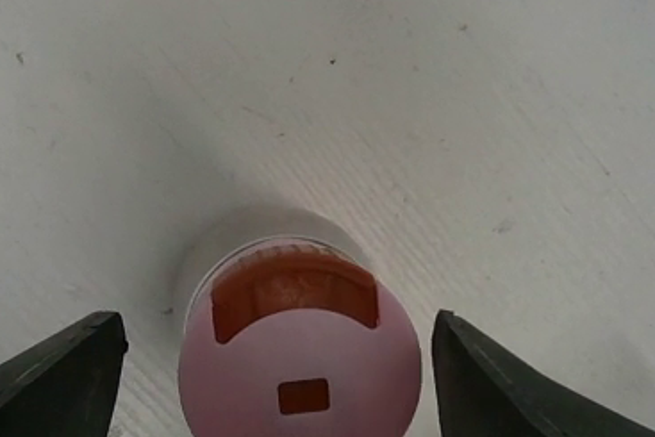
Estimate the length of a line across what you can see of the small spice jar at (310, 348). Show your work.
Actual size ~ 4.5 cm
Edge pixels: (181, 355), (418, 344)
Size in pixels = sqrt((418 - 181)**2 + (355 - 344)**2) = 237 px
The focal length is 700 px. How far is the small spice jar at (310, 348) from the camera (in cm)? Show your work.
Distance from the camera = focal length * actual size / size in pixels = 700 * 4.5 / 237 = 13.3 cm
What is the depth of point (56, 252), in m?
0.228
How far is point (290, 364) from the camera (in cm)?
12.8
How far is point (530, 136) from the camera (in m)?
0.241
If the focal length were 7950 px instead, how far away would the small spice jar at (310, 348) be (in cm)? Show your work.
Distance from the camera = focal length * actual size / size in pixels = 7950 * 4.5 / 237 = 150.9 cm
